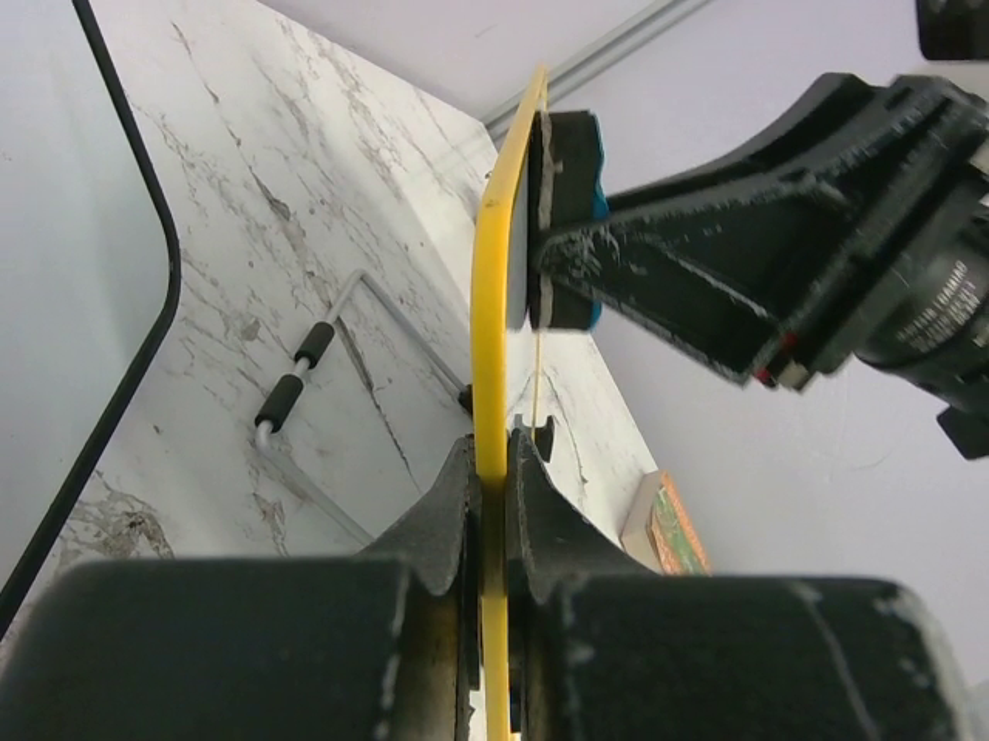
Query: By how much should the gripper move forward to bring its tips level with the whiteboard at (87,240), in m? Round it. Digits only.
Result: 0.08
